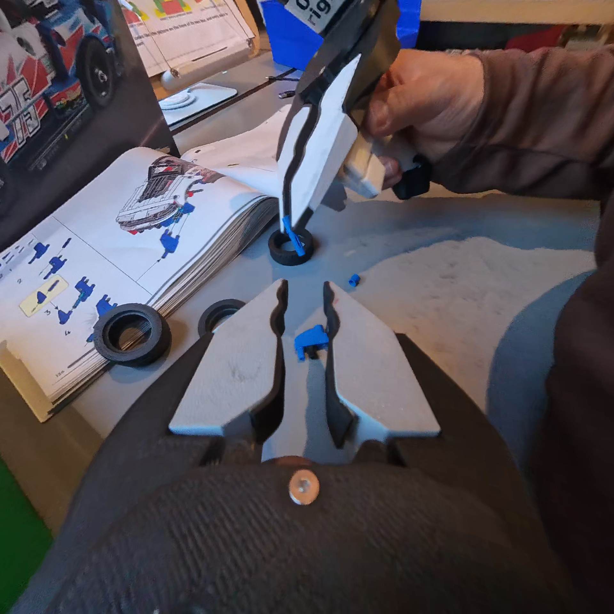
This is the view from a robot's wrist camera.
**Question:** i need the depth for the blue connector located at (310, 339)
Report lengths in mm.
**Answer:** The camera is 189 mm from the blue connector located at (310, 339).

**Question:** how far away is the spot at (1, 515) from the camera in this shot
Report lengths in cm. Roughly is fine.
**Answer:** Roughly 13 cm.

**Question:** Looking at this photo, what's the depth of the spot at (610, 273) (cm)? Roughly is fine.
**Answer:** It's about 13 cm away.

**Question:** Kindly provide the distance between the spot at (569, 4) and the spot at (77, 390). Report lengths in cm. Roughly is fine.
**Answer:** Somewhere around 96 cm.

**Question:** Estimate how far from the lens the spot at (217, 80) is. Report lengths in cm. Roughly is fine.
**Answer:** Somewhere near 60 cm.

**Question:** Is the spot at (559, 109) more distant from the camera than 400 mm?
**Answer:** No.

